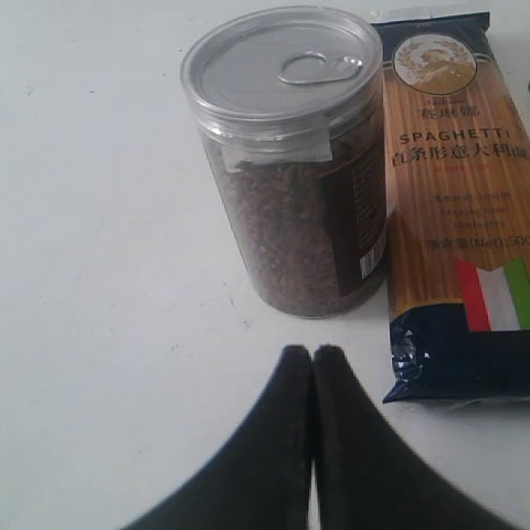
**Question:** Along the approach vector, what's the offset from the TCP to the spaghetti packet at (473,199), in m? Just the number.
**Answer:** 0.154

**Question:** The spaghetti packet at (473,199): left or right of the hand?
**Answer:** right

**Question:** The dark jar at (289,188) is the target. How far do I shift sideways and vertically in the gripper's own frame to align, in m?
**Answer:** 0.007 to the left, then 0.020 up

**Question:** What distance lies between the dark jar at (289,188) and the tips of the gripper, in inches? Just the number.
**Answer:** 3.7

